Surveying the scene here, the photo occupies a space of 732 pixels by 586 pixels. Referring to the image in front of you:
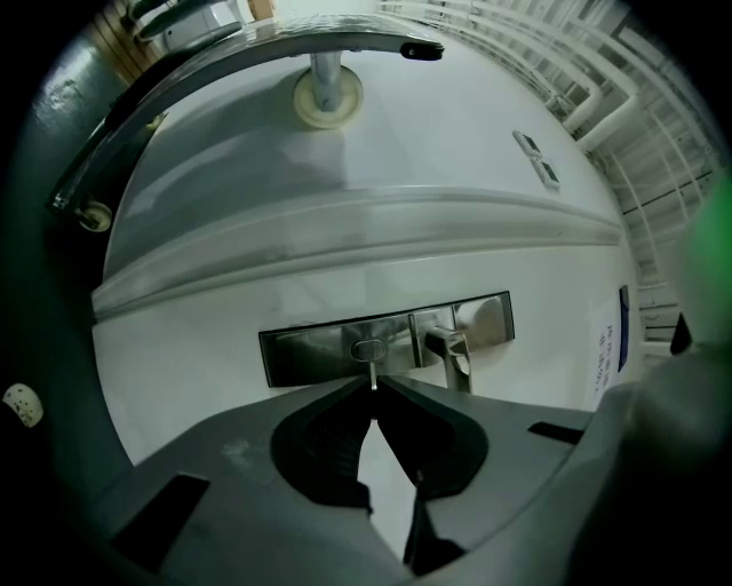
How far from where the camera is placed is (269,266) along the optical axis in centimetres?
19.3

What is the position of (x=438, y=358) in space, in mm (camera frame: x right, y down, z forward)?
(76, 75, 176)

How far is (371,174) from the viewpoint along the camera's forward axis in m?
0.237

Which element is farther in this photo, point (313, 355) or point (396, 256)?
point (396, 256)

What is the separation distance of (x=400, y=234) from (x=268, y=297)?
0.585 feet

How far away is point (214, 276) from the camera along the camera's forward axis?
185mm

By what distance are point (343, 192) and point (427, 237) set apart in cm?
12.8

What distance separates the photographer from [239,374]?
17.2 cm

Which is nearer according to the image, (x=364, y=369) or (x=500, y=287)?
(x=364, y=369)

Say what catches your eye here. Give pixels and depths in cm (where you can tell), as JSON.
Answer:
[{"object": "steel lock plate", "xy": [332, 349], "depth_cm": 17.3}, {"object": "key", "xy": [373, 373]}]

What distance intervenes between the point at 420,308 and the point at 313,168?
26.5 cm

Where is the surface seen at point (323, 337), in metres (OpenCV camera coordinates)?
(-0.048, 0.049, 0.174)

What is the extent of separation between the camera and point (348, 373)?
0.171m

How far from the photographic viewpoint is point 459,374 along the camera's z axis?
0.123m

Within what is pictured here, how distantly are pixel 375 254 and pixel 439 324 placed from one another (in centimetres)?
10.8

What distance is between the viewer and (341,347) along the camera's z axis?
17.4 cm

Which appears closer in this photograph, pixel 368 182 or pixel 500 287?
pixel 500 287

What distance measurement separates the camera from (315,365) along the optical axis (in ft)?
0.559
